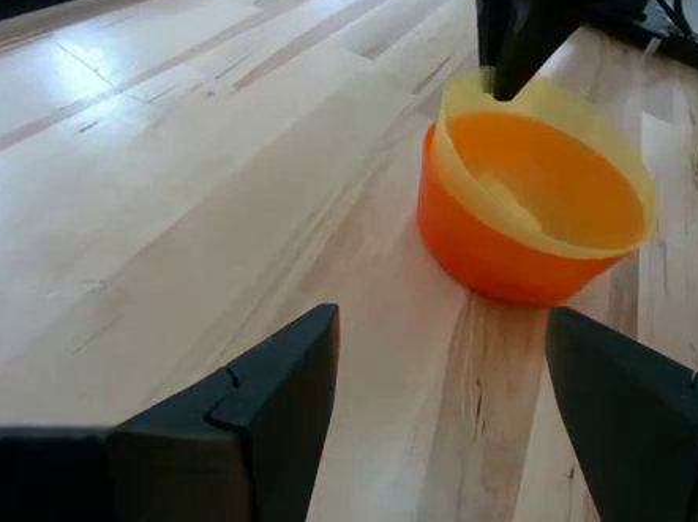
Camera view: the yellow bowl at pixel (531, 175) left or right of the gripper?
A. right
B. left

A.

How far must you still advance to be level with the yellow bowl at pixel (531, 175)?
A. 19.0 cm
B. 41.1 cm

A.

